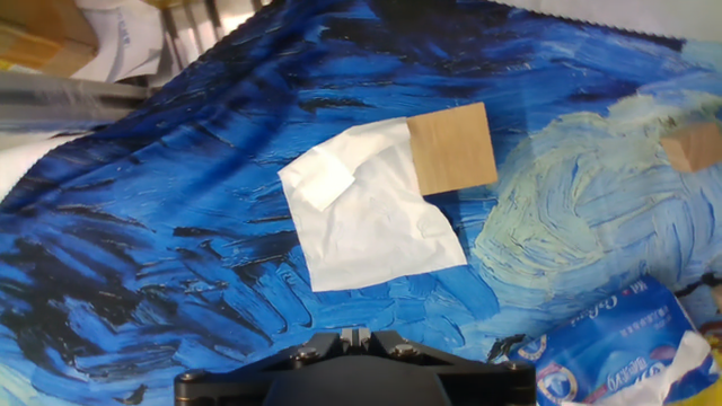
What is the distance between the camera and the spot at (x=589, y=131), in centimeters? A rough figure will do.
Around 42 cm.
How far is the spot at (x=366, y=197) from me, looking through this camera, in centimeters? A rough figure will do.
It's about 43 cm away.
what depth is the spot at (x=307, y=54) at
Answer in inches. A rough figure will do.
Around 17 in.
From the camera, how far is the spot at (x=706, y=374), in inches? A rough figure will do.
Roughly 16 in.
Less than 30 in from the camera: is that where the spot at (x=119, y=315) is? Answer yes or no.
yes
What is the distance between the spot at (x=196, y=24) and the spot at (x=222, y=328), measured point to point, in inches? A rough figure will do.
~11 in
